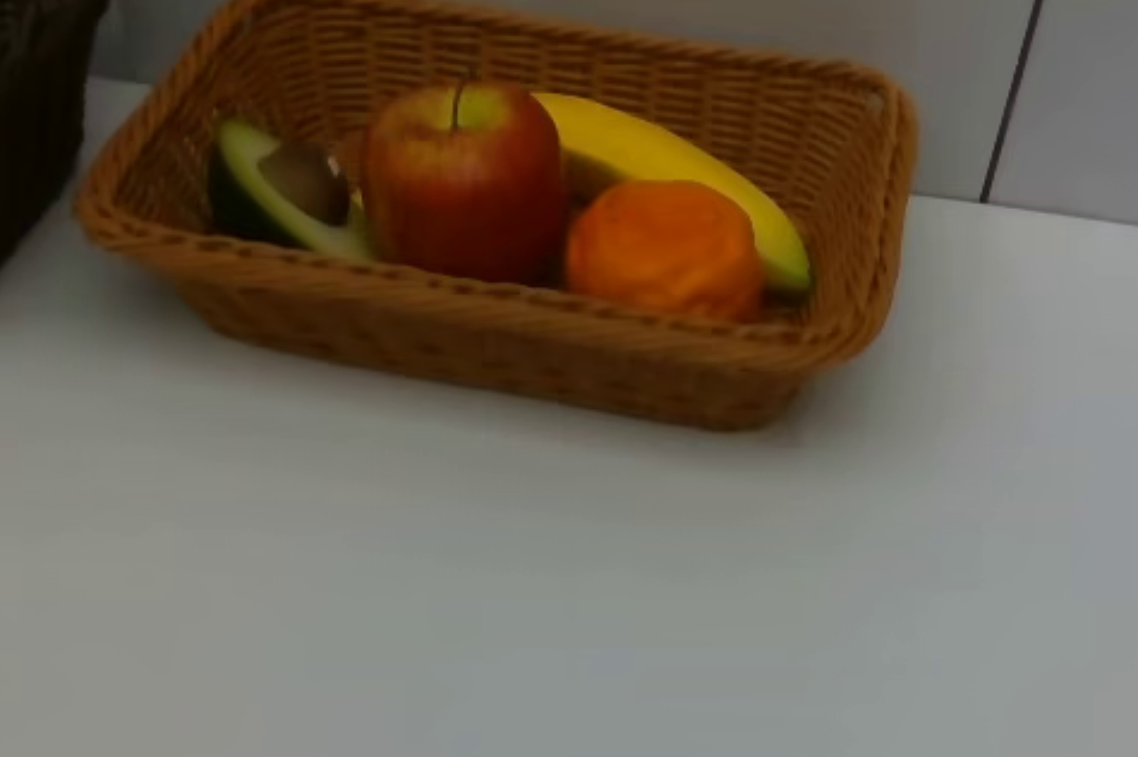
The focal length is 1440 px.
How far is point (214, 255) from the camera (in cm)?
50.6
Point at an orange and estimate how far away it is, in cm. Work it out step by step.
Position in the image: (664, 245)
Edges: (572, 231), (760, 258)
Size in the image = √((760 - 572)² + (258 - 231)²) = 190 px
True size ≈ 7.0 cm
Distance = focal length × true size / size in the image = 1440 × 7.0 / 190 = 53.1 cm
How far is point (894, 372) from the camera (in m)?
0.592
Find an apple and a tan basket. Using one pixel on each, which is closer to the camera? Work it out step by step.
Apple: at (468, 197), depth ≈ 52.7 cm
Tan basket: at (303, 61), depth ≈ 63.1 cm
Compare the depths: 52.7 < 63.1
Closer to the camera: apple
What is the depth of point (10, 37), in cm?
54.2
